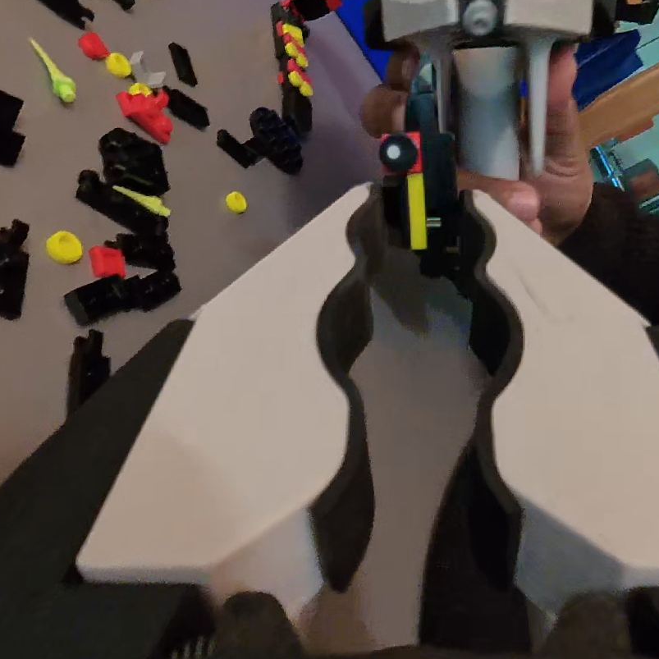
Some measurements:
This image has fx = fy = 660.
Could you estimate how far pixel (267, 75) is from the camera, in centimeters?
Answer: 32.4 cm
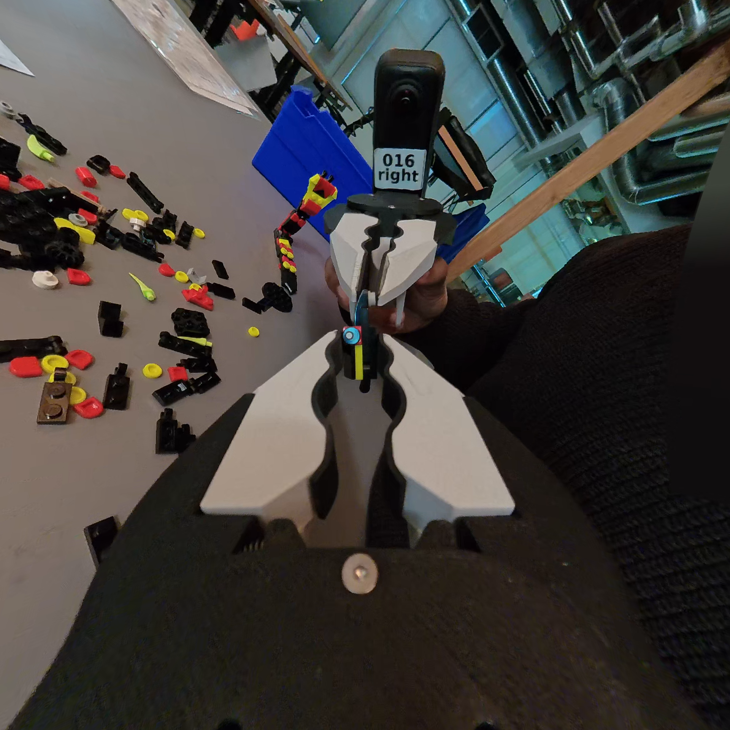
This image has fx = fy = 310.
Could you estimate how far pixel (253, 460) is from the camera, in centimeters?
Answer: 7.4 cm
